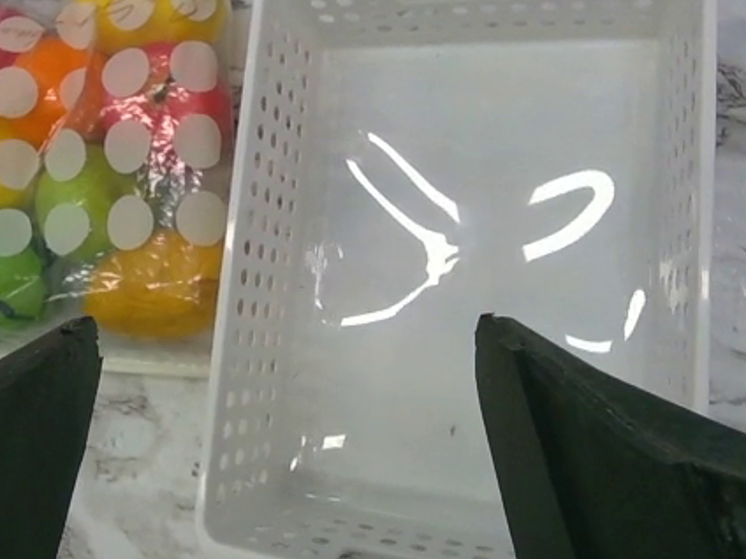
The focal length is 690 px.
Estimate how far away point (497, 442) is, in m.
0.133
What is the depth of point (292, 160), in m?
0.389
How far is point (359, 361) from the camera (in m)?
0.387
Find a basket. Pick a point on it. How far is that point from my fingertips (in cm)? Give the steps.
Where the fingertips would meet: at (289, 333), depth ≈ 14.9 cm
Basket: at (465, 148), depth ≈ 38.5 cm
Forward = object depth - fingertip depth = 38.5 - 14.9 = 23.6 cm
Right of the fingertips ≈ 8.9 cm
Down from the fingertips ≈ -7.2 cm
Straight-line distance = sqrt(forward^2 + right^2 + down^2) = sqrt(23.6^2 + 8.9^2 + (-7.2)^2) = 26.2 cm
